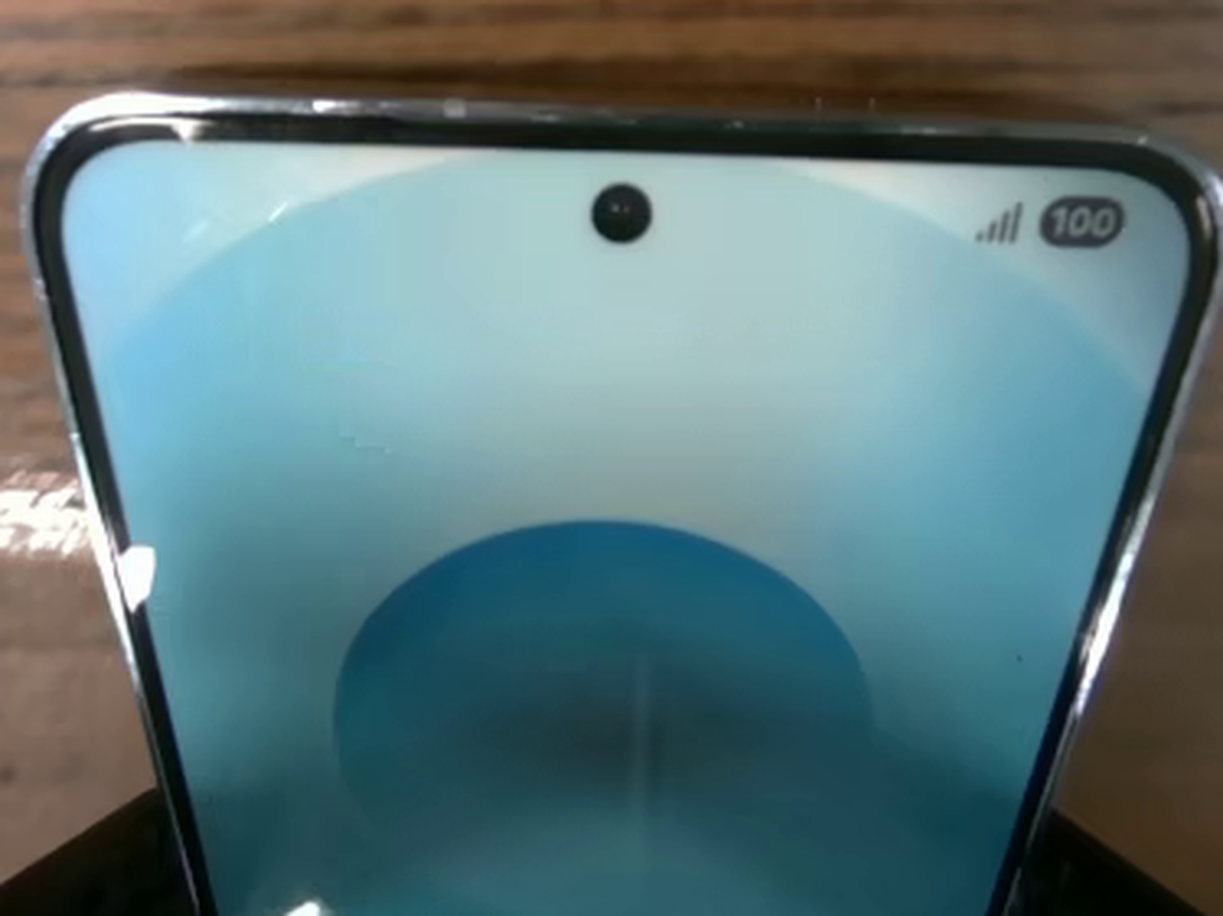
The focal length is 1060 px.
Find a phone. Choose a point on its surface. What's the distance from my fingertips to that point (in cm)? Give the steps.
Where the fingertips would meet: at (591, 854), depth ≈ 9.5 cm
Phone: at (624, 422), depth ≈ 6.8 cm
Ahead = object depth − fingertip depth = 6.8 − 9.5 = -2.7 cm
Right of the fingertips ≈ 0.2 cm
Down from the fingertips ≈ -3.7 cm
Distance = √(ahead² + right² + down²) = √((-2.7)² + 0.2² + (-3.7)²) = 4.6 cm
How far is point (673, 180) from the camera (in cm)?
6.1
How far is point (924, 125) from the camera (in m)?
0.06
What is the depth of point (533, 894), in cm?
8.6
